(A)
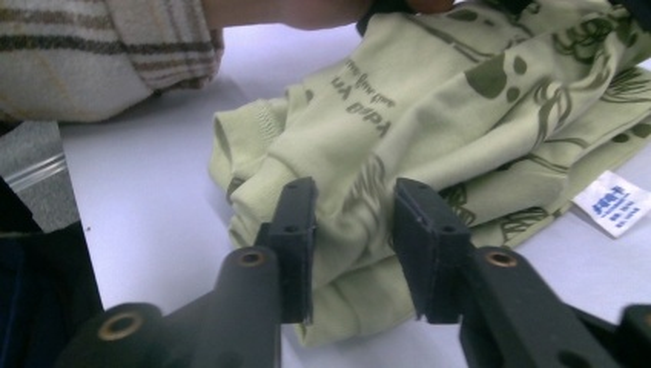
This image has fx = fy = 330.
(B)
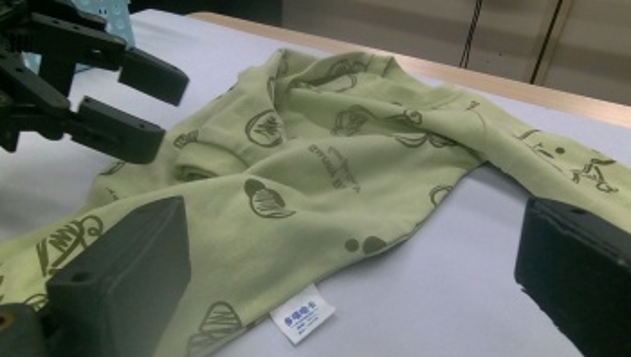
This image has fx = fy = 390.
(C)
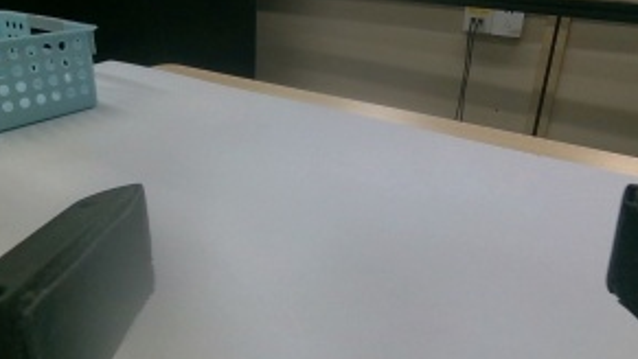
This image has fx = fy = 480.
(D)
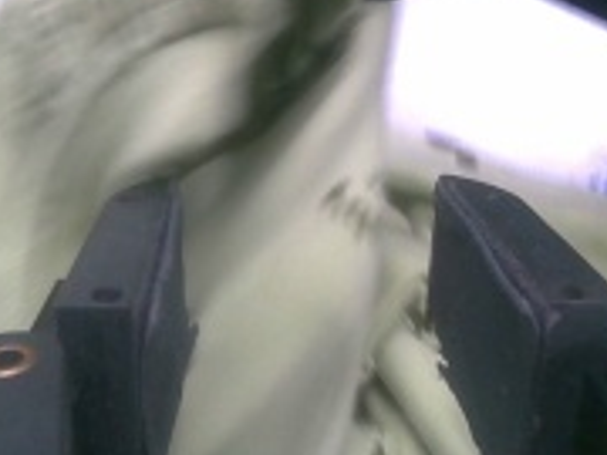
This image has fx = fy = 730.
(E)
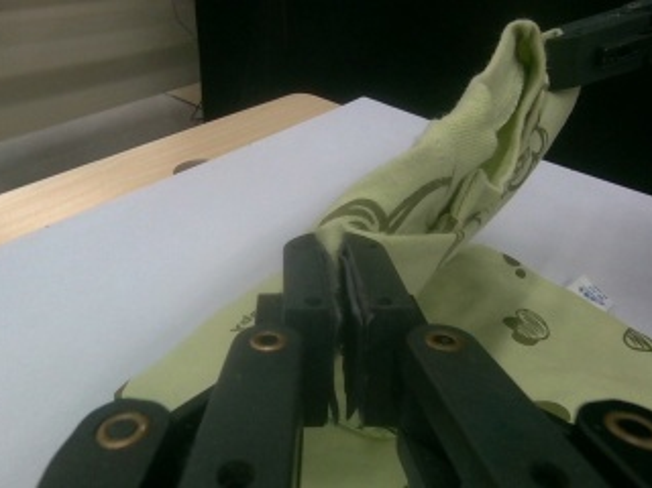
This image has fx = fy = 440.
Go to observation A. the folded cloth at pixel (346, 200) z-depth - 98mm
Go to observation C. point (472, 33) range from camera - 1402mm
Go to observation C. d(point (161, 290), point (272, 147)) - 195mm
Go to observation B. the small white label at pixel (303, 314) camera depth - 182mm
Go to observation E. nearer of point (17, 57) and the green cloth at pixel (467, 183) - the green cloth at pixel (467, 183)
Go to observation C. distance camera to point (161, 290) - 248mm
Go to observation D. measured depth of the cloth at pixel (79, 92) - 107mm
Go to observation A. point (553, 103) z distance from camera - 137mm
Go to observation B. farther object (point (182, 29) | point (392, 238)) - point (182, 29)
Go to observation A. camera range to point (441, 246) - 71mm
